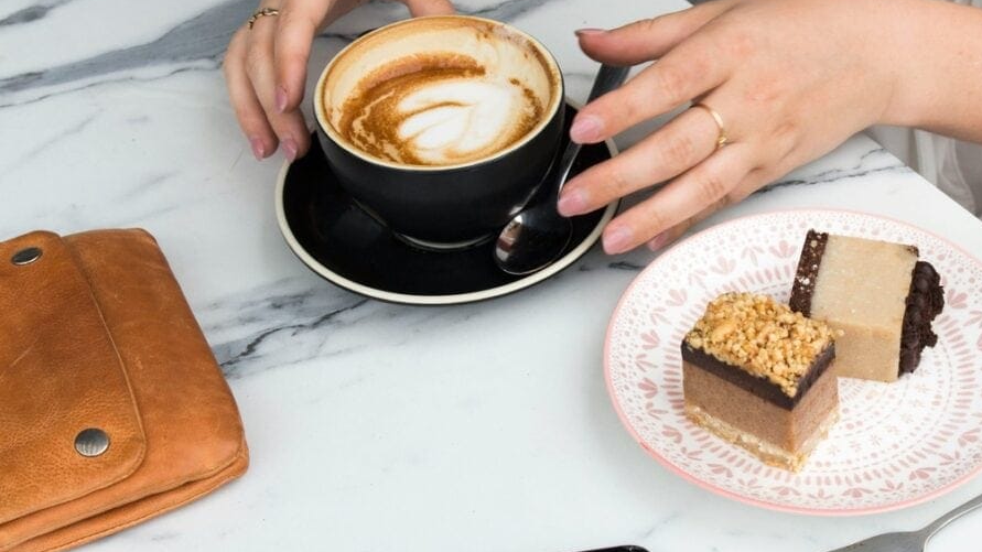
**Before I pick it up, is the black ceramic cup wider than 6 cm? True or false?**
True

